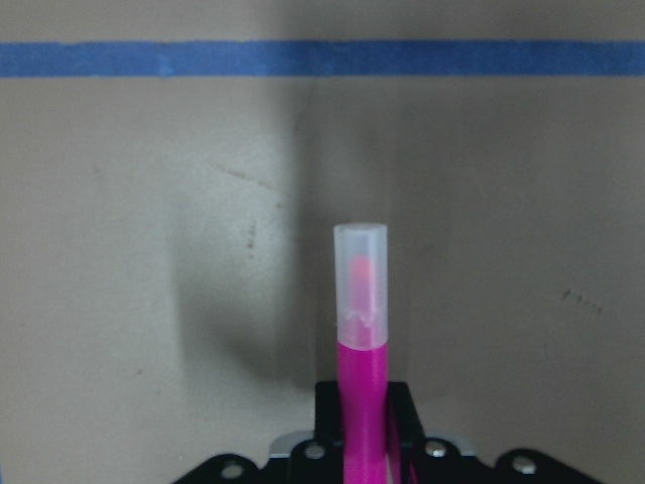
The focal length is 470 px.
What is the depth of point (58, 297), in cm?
15.2
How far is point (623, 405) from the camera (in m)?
0.161
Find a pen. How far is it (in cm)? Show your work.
Pixel: (359, 242)
Edge pixels: (338, 353), (386, 353)
Apparent size = 386 - 338 = 48 px
Real size: about 1.4 cm
Depth = focal length * real size / apparent size = 470 * 1.4 / 48 = 13.7 cm
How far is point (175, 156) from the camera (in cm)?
14.4
